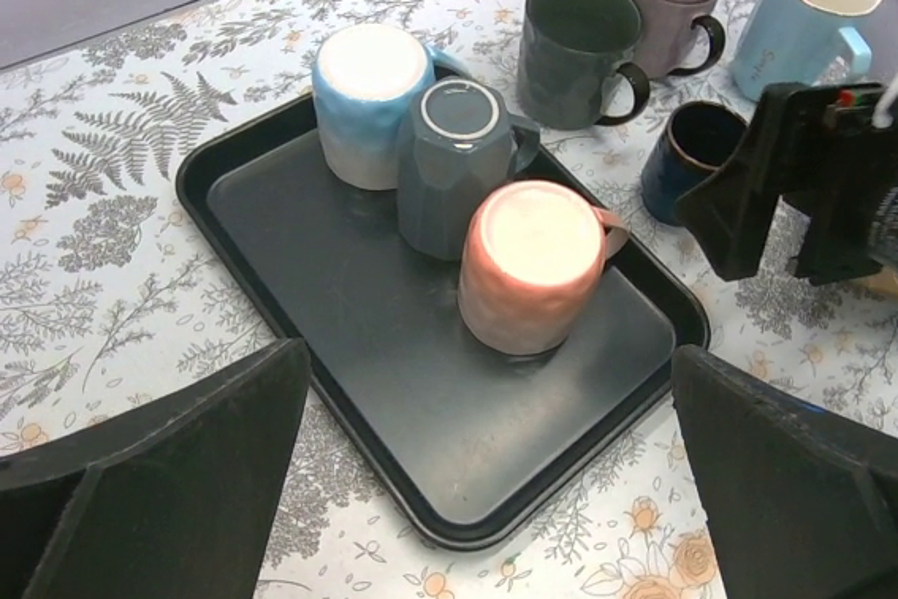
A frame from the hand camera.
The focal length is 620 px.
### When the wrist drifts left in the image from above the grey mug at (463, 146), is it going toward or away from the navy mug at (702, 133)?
away from

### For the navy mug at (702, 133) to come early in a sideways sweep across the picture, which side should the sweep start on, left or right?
right

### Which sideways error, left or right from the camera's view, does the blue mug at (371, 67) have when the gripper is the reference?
left

